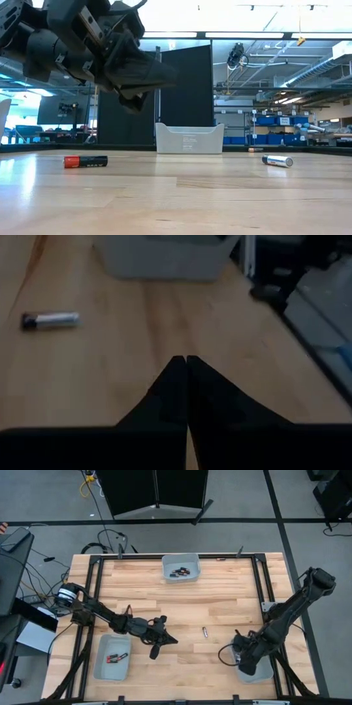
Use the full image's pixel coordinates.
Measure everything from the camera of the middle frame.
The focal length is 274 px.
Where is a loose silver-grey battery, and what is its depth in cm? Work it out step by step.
Pixel: (52, 321)
Edge pixels: (20, 321), (78, 320)
Span in pixels = √((78 − 20)² + (321 − 320)²) = 58 px
Real span ≈ 4.9 cm
Distance = focal length × real span ÷ span in pixels = 274 × 4.9 ÷ 58 = 23.1 cm
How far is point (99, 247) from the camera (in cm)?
37.3
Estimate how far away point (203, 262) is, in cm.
38.4
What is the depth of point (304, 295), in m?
2.694
